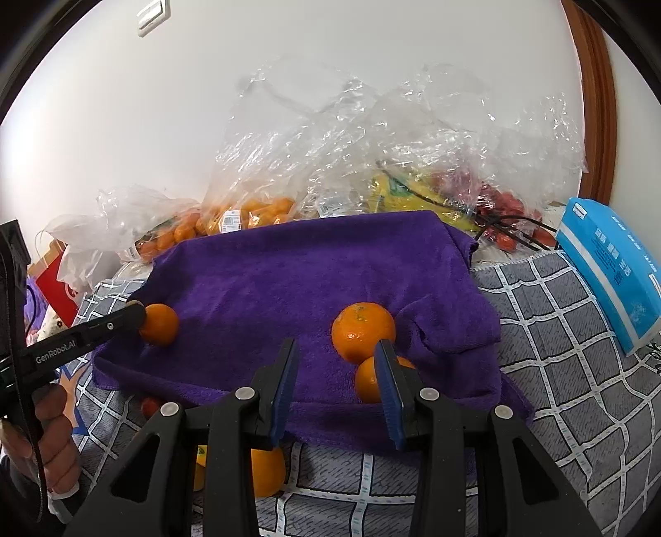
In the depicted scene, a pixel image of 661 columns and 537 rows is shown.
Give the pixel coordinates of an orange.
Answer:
(160,323)

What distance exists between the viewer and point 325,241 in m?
0.27

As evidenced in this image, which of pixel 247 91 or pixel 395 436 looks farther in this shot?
pixel 247 91

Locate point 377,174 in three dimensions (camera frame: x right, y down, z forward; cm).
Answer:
(5.1, -12.8, 28.5)

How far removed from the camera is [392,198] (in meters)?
0.28

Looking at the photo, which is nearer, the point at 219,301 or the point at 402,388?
the point at 402,388

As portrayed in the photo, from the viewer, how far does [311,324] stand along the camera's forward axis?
7.92 inches

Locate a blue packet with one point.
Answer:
(612, 269)

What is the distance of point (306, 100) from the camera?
12.29 inches

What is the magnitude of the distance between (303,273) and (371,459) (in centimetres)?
18.5

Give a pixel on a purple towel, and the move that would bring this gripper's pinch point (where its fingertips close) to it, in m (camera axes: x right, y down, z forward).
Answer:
(298,264), offset (-0.041, -0.054, 0.140)

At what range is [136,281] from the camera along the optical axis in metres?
0.31

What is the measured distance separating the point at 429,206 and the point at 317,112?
0.20 meters

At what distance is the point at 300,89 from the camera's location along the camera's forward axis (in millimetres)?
302

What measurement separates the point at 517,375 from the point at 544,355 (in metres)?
0.03

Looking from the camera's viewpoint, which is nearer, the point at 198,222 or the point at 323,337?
the point at 323,337

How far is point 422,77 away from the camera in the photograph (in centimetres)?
16.3

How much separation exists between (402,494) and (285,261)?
0.799ft

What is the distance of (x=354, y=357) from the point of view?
154 millimetres

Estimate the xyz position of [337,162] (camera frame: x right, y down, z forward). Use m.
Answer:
(0.003, -0.153, 0.305)
